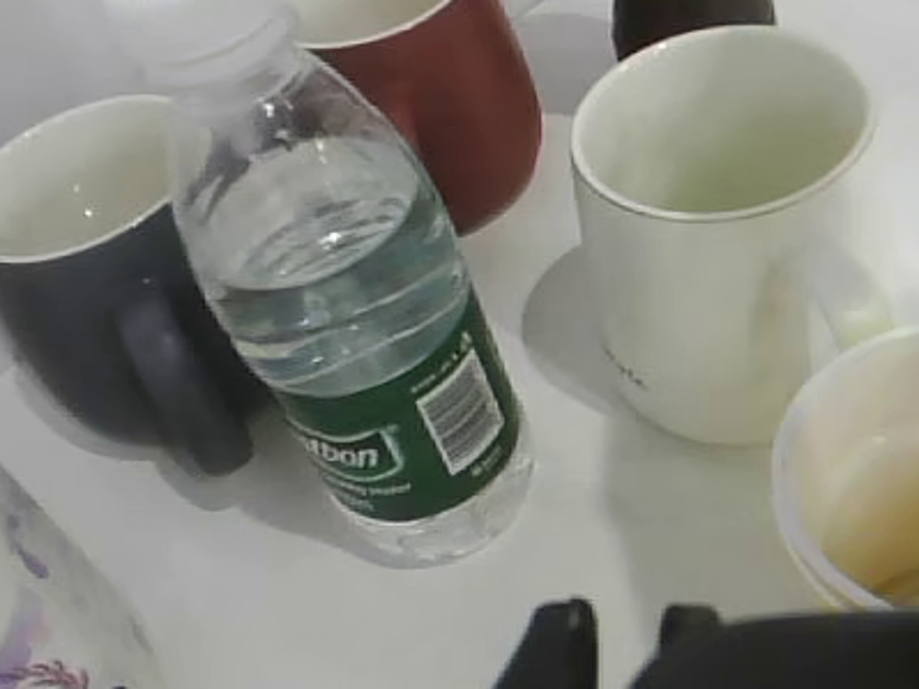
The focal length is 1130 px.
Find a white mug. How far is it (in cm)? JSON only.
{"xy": [728, 217], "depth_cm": 26.7}
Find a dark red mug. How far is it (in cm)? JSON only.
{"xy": [415, 54], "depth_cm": 36.2}
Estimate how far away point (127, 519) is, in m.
0.355
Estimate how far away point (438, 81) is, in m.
0.370
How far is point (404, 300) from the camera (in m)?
0.258
